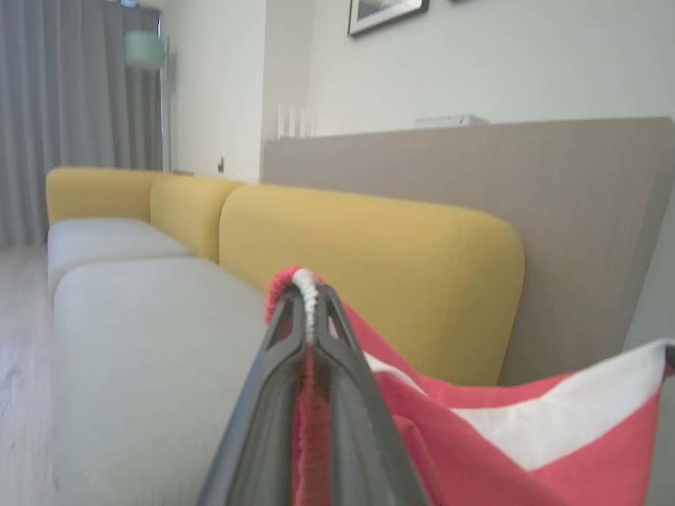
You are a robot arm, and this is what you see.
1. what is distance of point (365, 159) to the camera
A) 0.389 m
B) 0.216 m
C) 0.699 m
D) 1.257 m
D)
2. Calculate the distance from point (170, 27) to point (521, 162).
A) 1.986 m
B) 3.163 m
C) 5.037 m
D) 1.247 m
B)
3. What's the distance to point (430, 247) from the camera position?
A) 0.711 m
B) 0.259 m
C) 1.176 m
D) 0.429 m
A)
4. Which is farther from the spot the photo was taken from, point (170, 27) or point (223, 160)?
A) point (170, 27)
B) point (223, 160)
A)
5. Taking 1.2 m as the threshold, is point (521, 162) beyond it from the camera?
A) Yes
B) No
B)
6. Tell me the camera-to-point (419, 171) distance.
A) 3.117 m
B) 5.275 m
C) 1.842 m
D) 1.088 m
D)
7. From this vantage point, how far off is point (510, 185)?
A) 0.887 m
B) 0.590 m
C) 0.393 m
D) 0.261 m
A)
